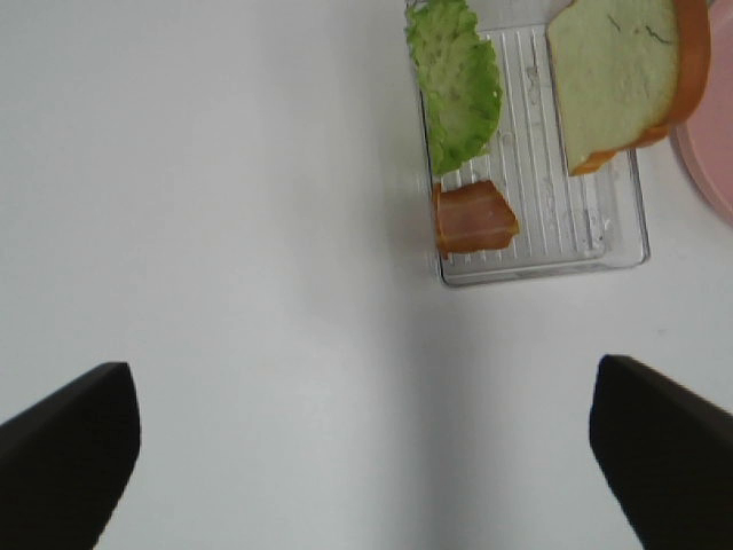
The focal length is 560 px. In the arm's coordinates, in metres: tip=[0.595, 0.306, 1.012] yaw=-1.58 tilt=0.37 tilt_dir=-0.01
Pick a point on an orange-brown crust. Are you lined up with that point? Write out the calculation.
Orange-brown crust: at (693, 23)
Where the gripper would land: (355, 299)
Offset right in the image ≈ 0.158 m
Offset up in the image ≈ 0.144 m
Image right, in the arm's axes = (cos(yaw), sin(yaw)) = (cos(-1.58), sin(-1.58)) = (-0.009, -1.000)
Image up, in the arm's axes = (-sin(yaw), cos(yaw)) = (1.000, -0.009)
Move = offset right × image right + offset up × image up = 0.158 × (-0.009, -1.000) + 0.144 × (1.000, -0.009) = (0.143, -0.159) m
Goal = tip + move = (0.595, 0.306) + (0.143, -0.159) = (0.738, 0.147) m
Length of the move = √(0.143² + (-0.159)²) = 0.214 m
Lined up (within 0.02 m)? 0.214 ≥ 0.02, so no
